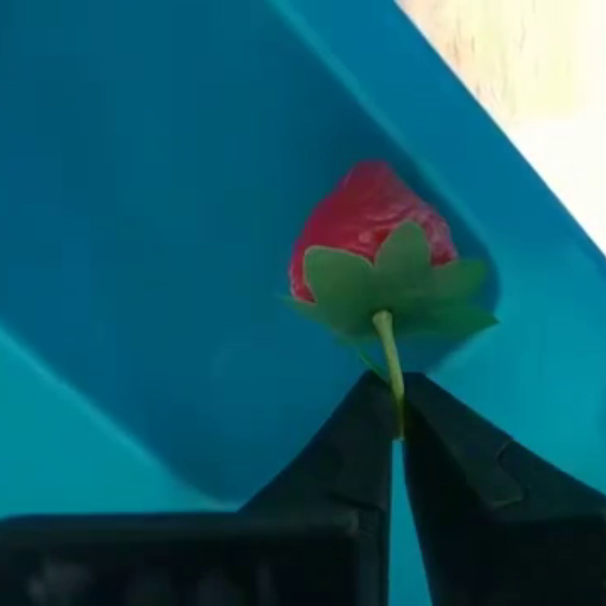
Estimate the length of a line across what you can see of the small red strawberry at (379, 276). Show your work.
True size ≈ 3.6 cm
Edge pixels: (313, 210), (436, 332)
Apparent size = √((436 − 313)² + (332 − 210)²) = 173 px
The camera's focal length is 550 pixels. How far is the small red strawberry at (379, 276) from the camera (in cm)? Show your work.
Distance = focal length × true size ÷ apparent size = 550 × 3.6 ÷ 173 = 11.4 cm
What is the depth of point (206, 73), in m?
0.122
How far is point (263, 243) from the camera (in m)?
0.133
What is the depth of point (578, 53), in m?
0.120
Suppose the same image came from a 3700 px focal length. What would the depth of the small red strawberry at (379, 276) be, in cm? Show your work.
Distance = focal length × true size ÷ apparent size = 3700 × 3.6 ÷ 173 = 77.0 cm
